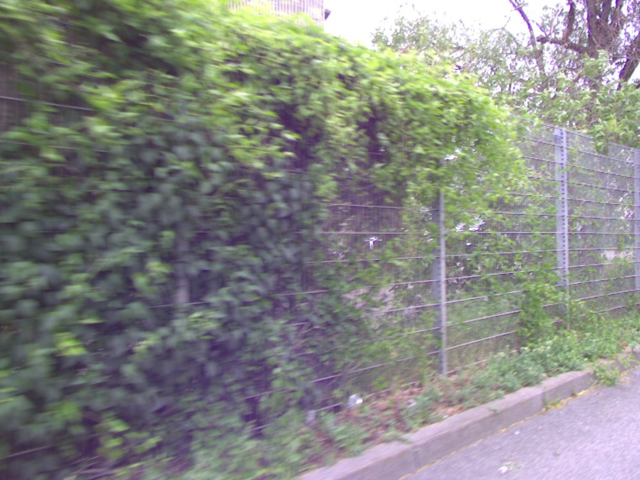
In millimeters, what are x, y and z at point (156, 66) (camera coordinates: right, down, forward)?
(-846, -860, 2602)

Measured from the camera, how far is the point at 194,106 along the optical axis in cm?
271

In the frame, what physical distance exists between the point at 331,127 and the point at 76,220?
1.66 meters

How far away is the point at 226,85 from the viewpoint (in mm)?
3029

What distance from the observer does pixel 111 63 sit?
262 cm

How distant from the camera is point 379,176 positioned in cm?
394

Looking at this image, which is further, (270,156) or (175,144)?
(270,156)

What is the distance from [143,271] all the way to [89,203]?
41cm

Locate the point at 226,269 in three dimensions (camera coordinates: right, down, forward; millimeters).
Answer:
(-541, 164, 2949)

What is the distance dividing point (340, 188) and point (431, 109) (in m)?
1.11

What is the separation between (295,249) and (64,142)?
1.55 metres

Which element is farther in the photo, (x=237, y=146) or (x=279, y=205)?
(x=279, y=205)

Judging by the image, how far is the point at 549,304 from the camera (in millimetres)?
6219

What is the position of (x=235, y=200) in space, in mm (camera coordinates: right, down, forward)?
(-526, -237, 3160)

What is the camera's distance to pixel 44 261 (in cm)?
239

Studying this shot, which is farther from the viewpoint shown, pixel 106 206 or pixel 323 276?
pixel 323 276

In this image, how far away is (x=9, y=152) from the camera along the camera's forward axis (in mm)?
2280

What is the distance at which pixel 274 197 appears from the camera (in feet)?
10.5

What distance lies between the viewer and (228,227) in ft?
10.1

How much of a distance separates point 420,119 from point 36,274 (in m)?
2.92

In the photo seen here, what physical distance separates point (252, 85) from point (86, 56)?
929 millimetres

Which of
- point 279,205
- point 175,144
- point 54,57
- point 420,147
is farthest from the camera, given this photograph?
point 420,147

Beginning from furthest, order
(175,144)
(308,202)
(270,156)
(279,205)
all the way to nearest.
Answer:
(308,202) → (279,205) → (270,156) → (175,144)
